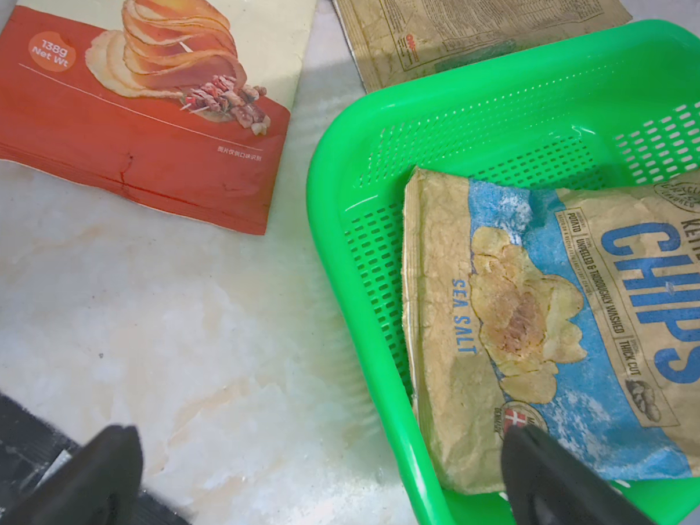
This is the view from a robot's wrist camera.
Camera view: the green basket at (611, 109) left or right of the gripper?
Right

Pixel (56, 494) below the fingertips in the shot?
Yes

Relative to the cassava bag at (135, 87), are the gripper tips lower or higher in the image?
Lower

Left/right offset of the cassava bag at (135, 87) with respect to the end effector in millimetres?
Left by 117mm

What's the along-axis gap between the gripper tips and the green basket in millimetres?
301mm

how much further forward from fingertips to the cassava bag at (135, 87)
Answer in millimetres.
208mm

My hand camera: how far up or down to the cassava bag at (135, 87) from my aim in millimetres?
Up by 41mm

